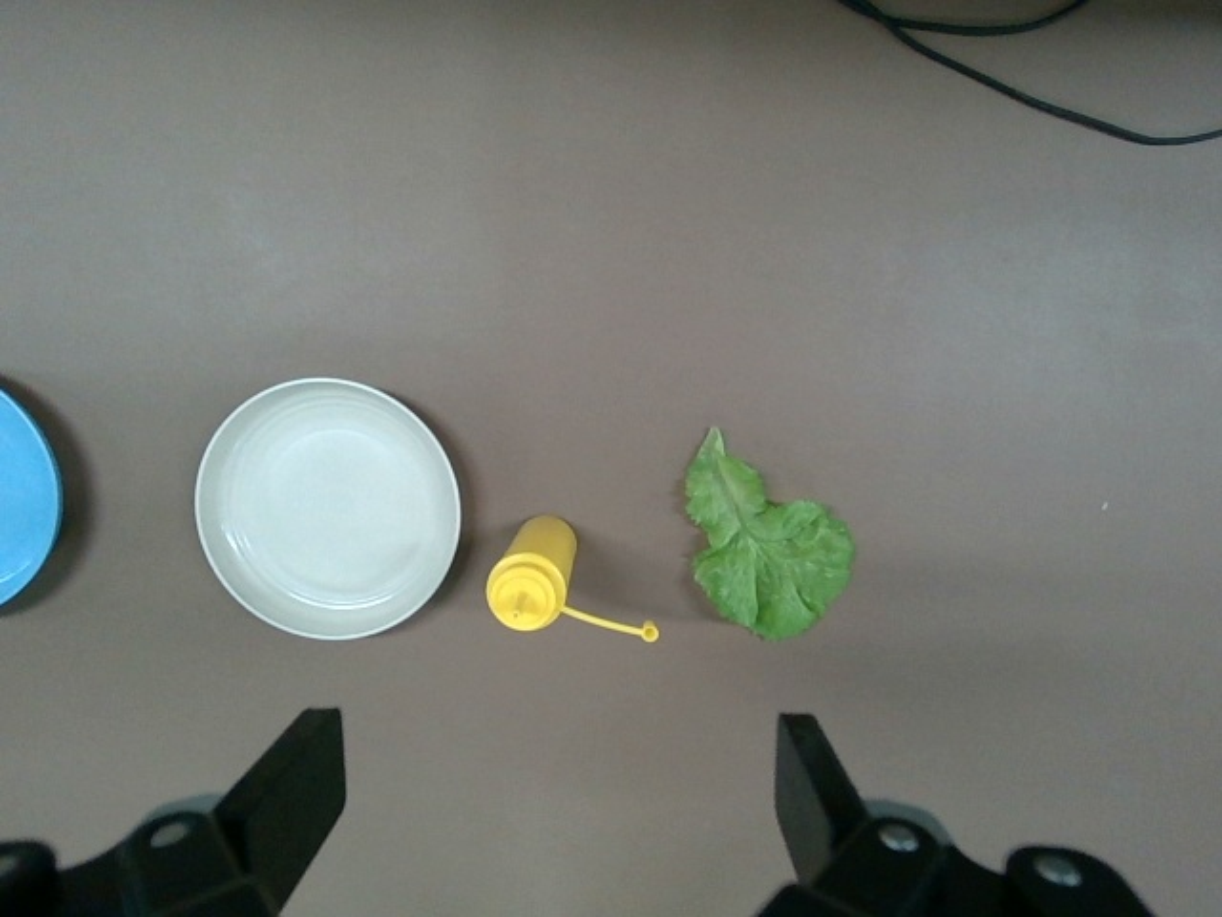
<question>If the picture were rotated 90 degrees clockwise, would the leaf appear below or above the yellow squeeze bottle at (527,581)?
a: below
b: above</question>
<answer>a</answer>
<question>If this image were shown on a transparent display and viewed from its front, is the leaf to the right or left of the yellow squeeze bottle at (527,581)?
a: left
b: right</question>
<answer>b</answer>
